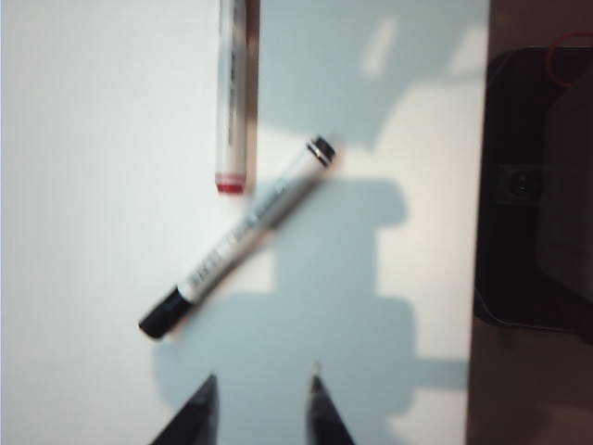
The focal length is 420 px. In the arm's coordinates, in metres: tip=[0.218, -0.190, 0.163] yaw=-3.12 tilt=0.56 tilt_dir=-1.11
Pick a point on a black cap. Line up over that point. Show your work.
Black cap: pixel (170, 311)
Spot straight below the gripper: (352, 295)
Offset right in the image ≈ -0.097 m
Offset up in the image ≈ -0.013 m
Image right, in the arm's axes = (cos(yaw), sin(yaw)) = (cos(-3.12), sin(-3.12)) = (-1.000, -0.022)
Image up, in the arm's axes = (-sin(yaw), cos(yaw)) = (0.022, -1.000)
Move = offset right * image right + offset up * image up = -0.097 * (-1.000, -0.022) + (-0.013) * (0.022, -1.000) = (0.097, 0.015) m
Goal = tip + move = (0.218, -0.190) + (0.097, 0.015) = (0.315, -0.175) m
Distance to move = sqrt(0.097^2 + 0.015^2) = 0.098 m
Already lined up (within 0.02 m)? 0.098 >= 0.02, so no
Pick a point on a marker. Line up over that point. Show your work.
Marker: pixel (309, 164)
Spot straight below the gripper: (352, 295)
Offset right in the image ≈ -0.022 m
Offset up in the image ≈ 0.068 m
Image right, in the arm's axes = (cos(yaw), sin(yaw)) = (cos(-3.12), sin(-3.12)) = (-1.000, -0.022)
Image up, in the arm's axes = (-sin(yaw), cos(yaw)) = (0.022, -1.000)
Move = offset right * image right + offset up * image up = -0.022 * (-1.000, -0.022) + 0.068 * (0.022, -1.000) = (0.023, -0.068) m
Goal = tip + move = (0.218, -0.190) + (0.023, -0.068) = (0.241, -0.258) m
Distance to move = sqrt(0.023^2 + (-0.068)^2) = 0.072 m
Already lined up (within 0.02 m)? 0.072 >= 0.02, so no
